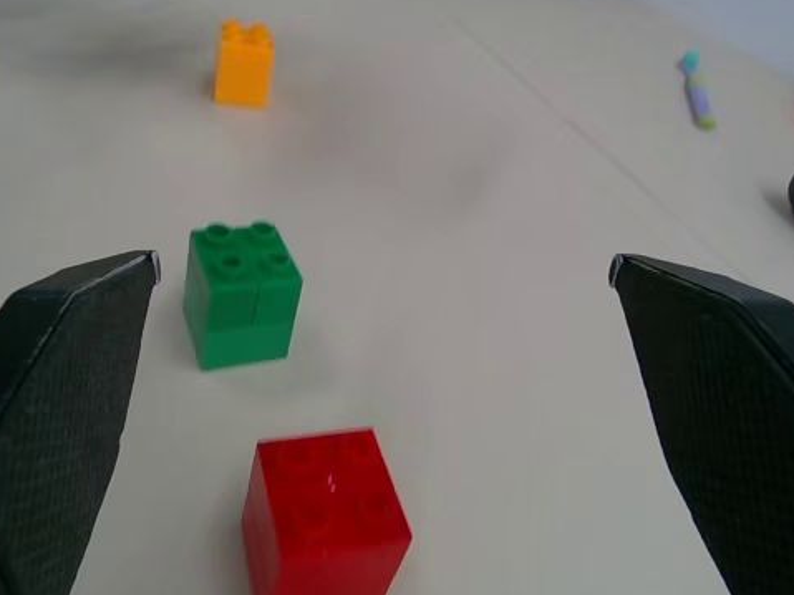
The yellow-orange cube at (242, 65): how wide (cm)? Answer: 3.2 cm
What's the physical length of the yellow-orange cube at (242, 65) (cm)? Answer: 4.6 cm
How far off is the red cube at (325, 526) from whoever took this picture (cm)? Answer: 14.9 cm
